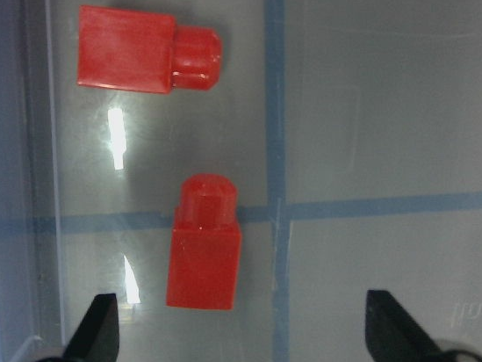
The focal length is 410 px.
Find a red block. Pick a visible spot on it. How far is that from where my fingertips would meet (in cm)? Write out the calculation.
Where the fingertips would meet: pixel (239, 300), depth ≈ 16.0 cm
Red block: pixel (206, 232), depth ≈ 18.1 cm
Forward = object depth − fingertip depth = 18.1 − 16.0 = 2.1 cm
Right of the fingertips ≈ -1.3 cm
Down from the fingertips ≈ -2.3 cm
Total distance = √(forward² + right² + down²) = √(2.1² + (-1.3)² + (-2.3)²) = 3.4 cm
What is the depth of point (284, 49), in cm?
20.2
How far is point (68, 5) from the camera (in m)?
0.19
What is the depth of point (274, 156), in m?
0.21
